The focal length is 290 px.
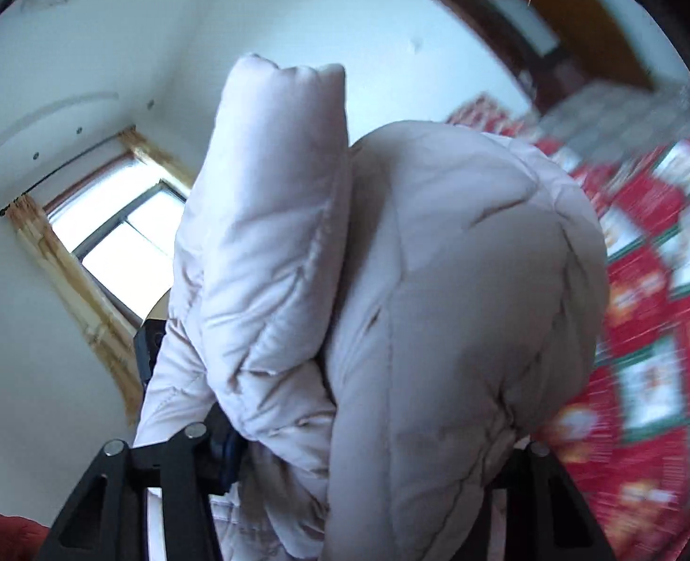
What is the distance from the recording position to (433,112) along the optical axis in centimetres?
195.6

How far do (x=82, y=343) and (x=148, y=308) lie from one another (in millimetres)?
555

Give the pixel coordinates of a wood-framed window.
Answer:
[115,245]

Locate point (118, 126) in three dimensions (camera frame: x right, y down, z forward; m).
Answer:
(-2.026, -1.483, 1.755)

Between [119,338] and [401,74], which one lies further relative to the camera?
[401,74]

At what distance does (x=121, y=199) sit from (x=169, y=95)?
1189 mm

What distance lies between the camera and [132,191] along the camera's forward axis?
6.118 feet

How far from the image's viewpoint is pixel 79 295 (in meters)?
1.147

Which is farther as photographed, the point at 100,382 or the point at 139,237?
the point at 139,237

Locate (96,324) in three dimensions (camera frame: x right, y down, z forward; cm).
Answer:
(-140.7, 22.3, 117.6)

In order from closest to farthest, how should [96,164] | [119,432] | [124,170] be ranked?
1. [119,432]
2. [96,164]
3. [124,170]

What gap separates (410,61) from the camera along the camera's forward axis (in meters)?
1.720

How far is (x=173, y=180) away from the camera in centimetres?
203.1

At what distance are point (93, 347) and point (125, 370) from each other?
268 mm

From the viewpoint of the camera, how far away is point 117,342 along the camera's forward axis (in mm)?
1218

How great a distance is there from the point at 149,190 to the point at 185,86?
108.0 centimetres

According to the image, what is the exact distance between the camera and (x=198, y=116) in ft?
7.056

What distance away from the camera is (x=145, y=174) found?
2.025 meters
